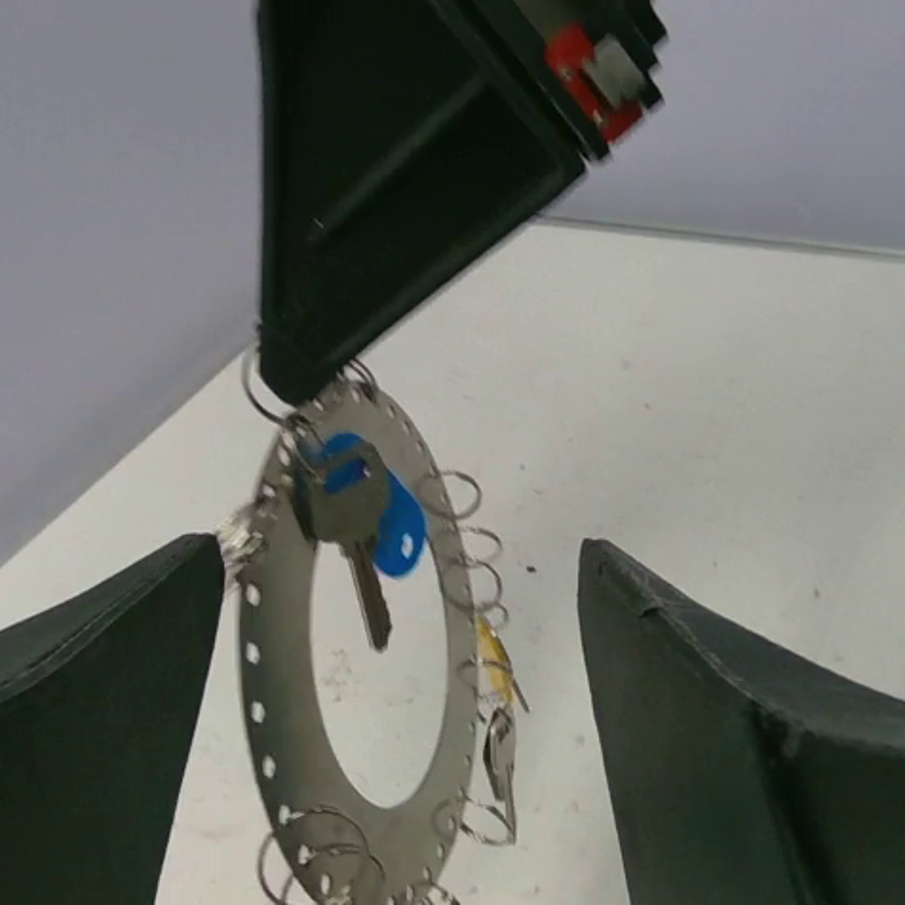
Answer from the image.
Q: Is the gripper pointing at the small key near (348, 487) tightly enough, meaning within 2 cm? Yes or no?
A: No.
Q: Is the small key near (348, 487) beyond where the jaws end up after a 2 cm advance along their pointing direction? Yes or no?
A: Yes.
